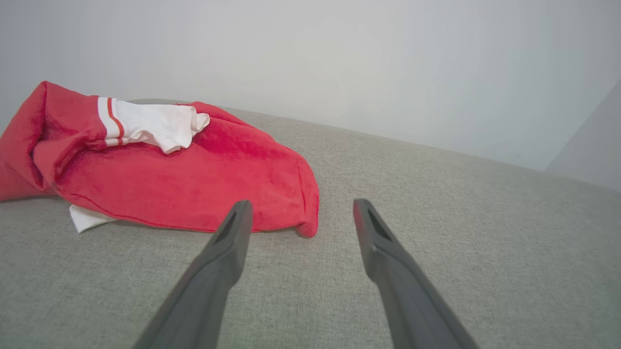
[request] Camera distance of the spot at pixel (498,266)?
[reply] approx. 0.242 m
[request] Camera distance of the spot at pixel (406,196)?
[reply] approx. 0.302 m
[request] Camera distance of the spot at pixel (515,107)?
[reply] approx. 0.605 m
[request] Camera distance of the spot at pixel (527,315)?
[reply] approx. 0.208 m
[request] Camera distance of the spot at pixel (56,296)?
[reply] approx. 0.162 m
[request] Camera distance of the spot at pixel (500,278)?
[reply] approx. 0.232 m
